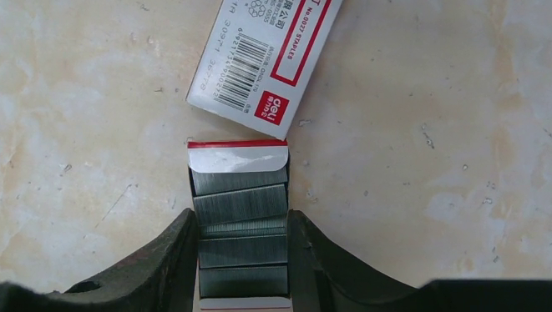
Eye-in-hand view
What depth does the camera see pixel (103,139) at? 0.141 m
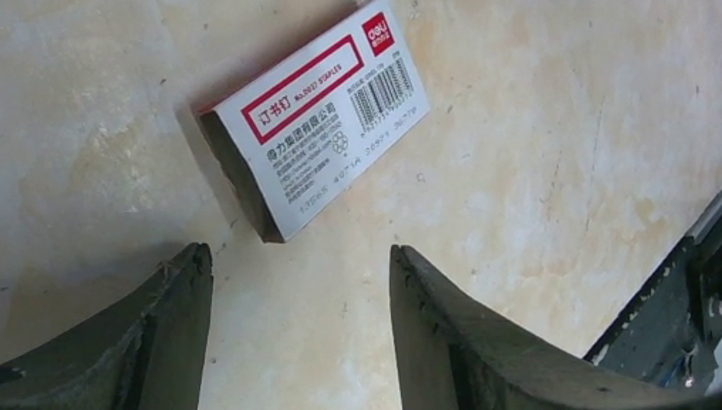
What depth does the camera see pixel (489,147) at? 0.242 m
